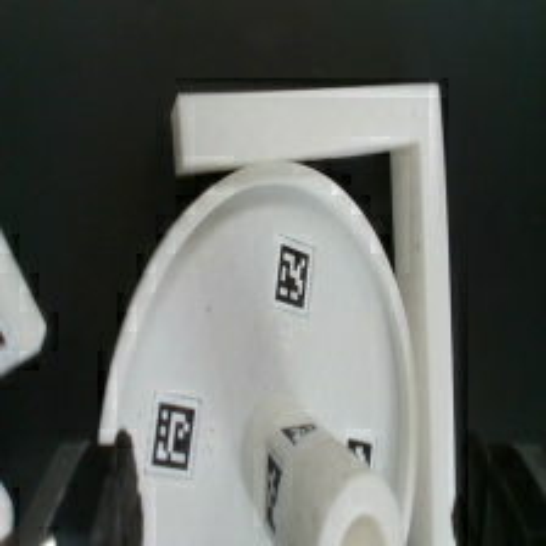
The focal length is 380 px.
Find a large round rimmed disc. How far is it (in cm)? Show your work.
Pixel: (274, 279)
Edge pixels: (112, 361), (409, 347)
Span in pixels = sqrt((409 - 112)^2 + (361 - 347)^2) = 297 px
Real span: about 18.1 cm
Distance = focal length * real span / span in pixels = 380 * 18.1 / 297 = 23.2 cm
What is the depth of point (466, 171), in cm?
29.8
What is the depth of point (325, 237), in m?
0.248
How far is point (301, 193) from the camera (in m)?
0.237
